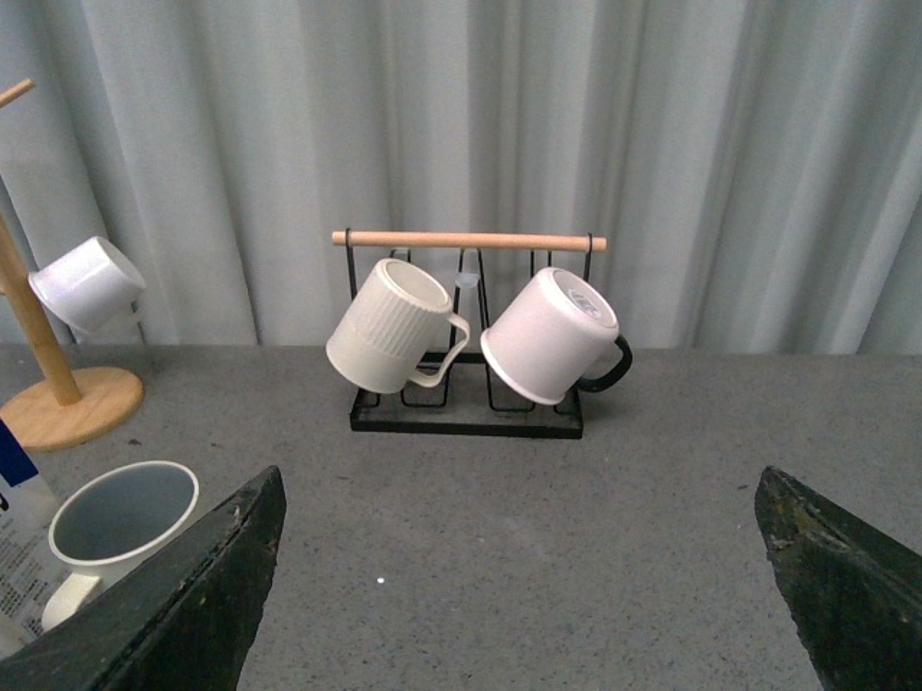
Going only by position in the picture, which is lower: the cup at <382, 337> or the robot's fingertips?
the robot's fingertips

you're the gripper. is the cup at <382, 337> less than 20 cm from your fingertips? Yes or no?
no

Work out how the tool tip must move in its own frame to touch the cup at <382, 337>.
left 7.6 cm; down 16.2 cm; forward 34.9 cm

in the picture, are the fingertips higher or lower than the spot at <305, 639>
higher

